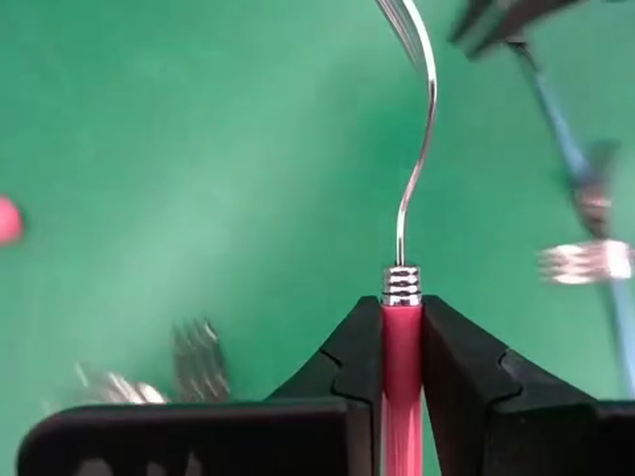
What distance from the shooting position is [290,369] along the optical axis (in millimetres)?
240

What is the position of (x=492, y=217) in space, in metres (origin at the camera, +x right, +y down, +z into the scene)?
(0.120, -0.014, 0.282)

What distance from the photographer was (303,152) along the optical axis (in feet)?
0.88

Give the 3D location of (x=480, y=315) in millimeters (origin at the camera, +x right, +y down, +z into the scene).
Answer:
(105, 50, 266)

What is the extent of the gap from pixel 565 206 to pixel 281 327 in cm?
21.9

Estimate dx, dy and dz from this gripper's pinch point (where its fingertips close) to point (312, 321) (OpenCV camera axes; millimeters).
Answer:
(-24, 28, 140)

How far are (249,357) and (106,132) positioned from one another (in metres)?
0.15

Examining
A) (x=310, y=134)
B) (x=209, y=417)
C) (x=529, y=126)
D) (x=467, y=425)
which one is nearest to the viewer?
(x=209, y=417)

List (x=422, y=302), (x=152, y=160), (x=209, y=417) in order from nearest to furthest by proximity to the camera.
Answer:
(x=209, y=417) → (x=422, y=302) → (x=152, y=160)

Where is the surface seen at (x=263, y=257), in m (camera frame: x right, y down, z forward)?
(-0.030, 0.011, 0.250)

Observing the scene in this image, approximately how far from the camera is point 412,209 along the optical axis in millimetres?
272

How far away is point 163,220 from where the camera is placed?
0.24 m

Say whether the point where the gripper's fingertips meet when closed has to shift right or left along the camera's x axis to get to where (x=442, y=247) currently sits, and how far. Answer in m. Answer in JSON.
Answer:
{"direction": "right", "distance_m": 0.060}

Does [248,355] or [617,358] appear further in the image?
[617,358]

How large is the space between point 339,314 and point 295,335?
0.092ft

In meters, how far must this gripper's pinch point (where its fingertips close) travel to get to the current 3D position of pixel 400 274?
0.01

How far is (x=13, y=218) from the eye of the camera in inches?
8.88

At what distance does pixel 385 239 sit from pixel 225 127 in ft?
0.39

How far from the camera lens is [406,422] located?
9.3cm

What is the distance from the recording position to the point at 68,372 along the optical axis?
0.22m

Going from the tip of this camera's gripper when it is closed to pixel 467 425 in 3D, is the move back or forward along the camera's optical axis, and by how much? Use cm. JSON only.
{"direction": "back", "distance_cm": 3.9}

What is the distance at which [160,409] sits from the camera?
3.7 centimetres

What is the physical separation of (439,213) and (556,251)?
9.2 centimetres

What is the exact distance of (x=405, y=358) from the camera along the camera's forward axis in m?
0.09

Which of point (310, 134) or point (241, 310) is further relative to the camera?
point (310, 134)

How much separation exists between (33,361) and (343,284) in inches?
6.28

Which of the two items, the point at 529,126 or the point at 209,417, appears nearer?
the point at 209,417
